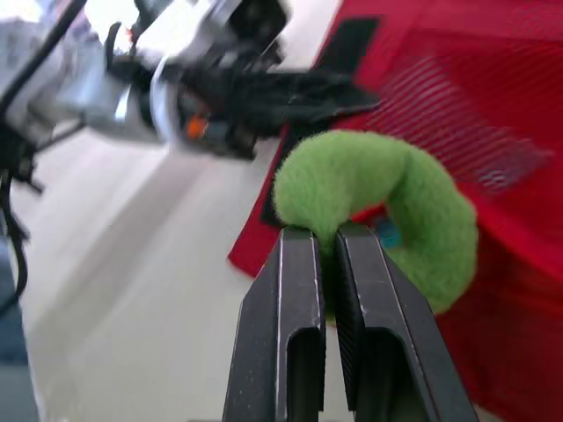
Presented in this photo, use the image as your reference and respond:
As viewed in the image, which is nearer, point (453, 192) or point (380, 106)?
point (453, 192)

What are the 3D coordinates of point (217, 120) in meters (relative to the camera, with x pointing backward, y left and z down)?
(-0.182, 0.034, -0.048)

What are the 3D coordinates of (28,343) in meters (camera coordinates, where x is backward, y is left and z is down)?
(-0.252, 0.190, 0.100)

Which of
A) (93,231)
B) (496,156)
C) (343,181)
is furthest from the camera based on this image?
(93,231)

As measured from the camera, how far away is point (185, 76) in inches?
6.80

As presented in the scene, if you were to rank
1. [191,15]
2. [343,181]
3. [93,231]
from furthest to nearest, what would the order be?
[93,231] → [191,15] → [343,181]

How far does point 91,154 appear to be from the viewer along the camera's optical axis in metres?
0.367

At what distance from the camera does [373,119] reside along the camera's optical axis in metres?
0.164

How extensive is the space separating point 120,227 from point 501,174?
25.9cm

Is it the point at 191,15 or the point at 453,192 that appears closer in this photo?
the point at 453,192

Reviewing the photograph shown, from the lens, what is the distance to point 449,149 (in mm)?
146

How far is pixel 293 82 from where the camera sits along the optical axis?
16.9 centimetres

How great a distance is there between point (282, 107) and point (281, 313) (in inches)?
5.13

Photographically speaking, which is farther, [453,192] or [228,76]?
[228,76]

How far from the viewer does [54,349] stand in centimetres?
23.4

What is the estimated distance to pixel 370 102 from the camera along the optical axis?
163 millimetres

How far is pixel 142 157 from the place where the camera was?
31.2 cm

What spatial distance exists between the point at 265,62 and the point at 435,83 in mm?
111

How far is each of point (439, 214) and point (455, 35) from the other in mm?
111

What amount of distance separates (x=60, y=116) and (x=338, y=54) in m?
0.185

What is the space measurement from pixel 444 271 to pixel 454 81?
0.333ft

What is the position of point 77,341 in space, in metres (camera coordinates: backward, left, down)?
(-0.226, 0.137, 0.088)

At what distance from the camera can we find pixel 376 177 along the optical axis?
0.093 m
